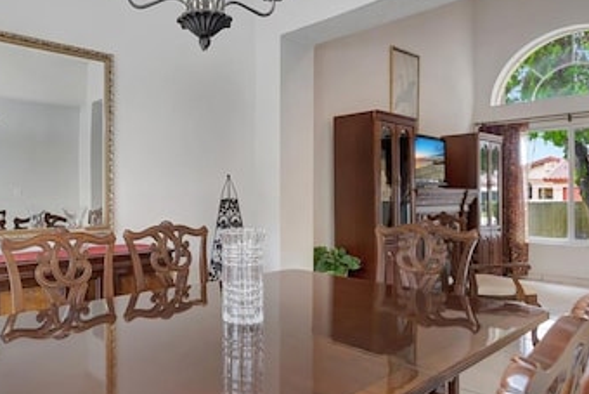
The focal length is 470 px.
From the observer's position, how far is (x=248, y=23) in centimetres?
386

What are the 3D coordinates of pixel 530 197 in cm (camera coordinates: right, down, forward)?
(309, -3, 717)

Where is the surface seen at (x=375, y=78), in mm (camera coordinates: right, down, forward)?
(805, -1286, 5290)

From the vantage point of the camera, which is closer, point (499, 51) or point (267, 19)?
point (267, 19)

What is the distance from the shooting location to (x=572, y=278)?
22.0 ft

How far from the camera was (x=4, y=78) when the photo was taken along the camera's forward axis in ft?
7.97

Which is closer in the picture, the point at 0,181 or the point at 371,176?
the point at 0,181

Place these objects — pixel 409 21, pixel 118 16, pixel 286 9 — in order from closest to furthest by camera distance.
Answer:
1. pixel 118 16
2. pixel 286 9
3. pixel 409 21

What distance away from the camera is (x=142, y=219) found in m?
3.12

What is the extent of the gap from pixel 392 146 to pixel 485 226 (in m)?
2.36

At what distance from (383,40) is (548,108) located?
8.75ft

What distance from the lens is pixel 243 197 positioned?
12.6 feet

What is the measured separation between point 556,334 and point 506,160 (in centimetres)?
675

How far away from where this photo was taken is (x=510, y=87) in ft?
23.5

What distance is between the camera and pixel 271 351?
1.23 m

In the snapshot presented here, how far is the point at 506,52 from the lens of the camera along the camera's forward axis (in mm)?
7056

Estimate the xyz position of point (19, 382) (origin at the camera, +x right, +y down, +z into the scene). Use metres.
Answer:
(-0.60, 0.41, 0.94)

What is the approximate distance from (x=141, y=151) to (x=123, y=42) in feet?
2.48

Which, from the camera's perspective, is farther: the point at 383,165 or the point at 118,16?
the point at 383,165

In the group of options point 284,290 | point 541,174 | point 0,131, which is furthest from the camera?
point 541,174

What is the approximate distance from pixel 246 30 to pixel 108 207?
6.29 ft

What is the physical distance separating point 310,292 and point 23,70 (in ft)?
6.87

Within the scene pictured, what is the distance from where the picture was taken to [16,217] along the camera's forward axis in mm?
2498
